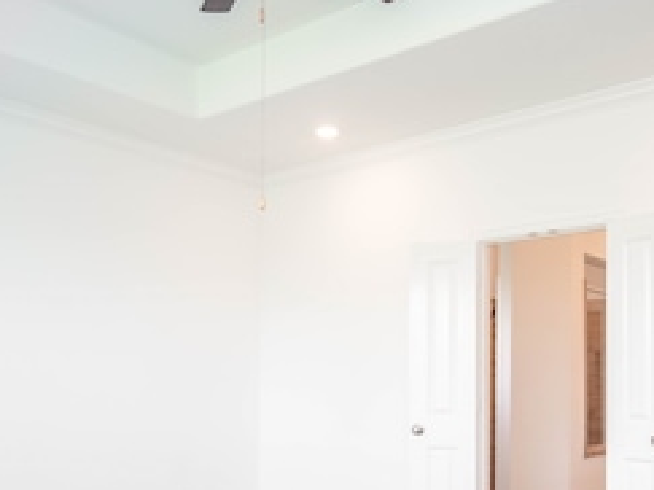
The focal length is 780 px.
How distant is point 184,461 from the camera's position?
5.22m

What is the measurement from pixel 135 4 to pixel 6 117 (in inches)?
42.9

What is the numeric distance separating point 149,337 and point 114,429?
2.11 ft

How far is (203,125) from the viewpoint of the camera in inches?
198

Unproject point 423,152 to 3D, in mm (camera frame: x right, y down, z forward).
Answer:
(637, -563, 5180)

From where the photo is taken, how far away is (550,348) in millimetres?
6589

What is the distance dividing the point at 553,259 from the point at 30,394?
4.33 metres

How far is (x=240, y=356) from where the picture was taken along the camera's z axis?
5.73 m

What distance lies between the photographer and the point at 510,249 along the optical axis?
6694 mm

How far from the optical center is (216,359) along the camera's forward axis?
5563 mm

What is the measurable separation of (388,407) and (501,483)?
6.74 ft

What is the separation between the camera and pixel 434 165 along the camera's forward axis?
511cm

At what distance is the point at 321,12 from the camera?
425 cm

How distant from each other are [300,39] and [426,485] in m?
2.67

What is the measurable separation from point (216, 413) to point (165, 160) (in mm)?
1762

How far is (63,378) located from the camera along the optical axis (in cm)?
473

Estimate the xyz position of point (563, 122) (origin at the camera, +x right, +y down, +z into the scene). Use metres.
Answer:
(1.35, -0.66, 4.52)

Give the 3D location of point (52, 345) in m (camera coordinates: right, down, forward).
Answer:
(-1.62, 0.63, 4.72)
